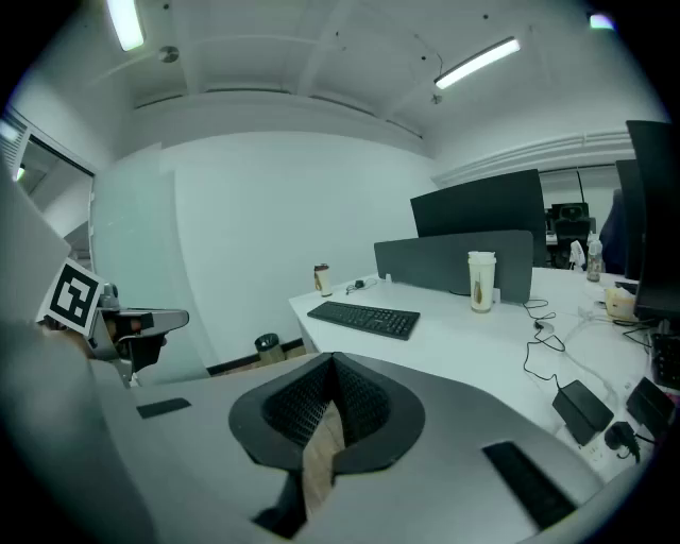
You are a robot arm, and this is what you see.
Seen from the camera, of the spot at 256,132 and the spot at 358,139 the further one is the spot at 358,139.
The spot at 315,227 lies at roughly 1.73 m from the camera.
The spot at 454,257 is at a depth of 0.56 m.
Seen from the camera, the spot at 406,148 lies further off than the spot at 227,175 by about 1.06 m.
The spot at 283,308 lies at roughly 1.61 m from the camera.
